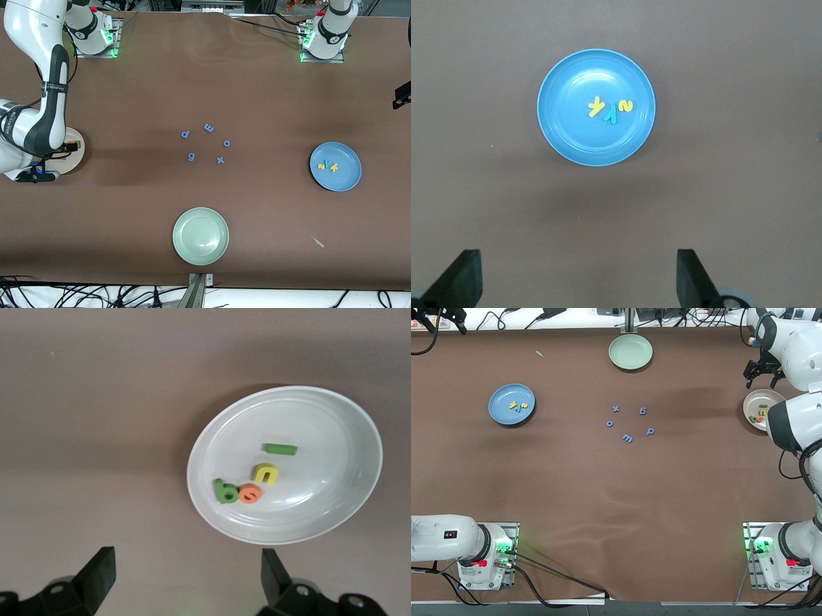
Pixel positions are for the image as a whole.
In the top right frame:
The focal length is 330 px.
1. Tell me how wide the blue plate at column 573, row 136 is. (in millimeters)
199
2. Please report the distance between the lens and the blue plate at column 573, row 136. (in millimeters)
579
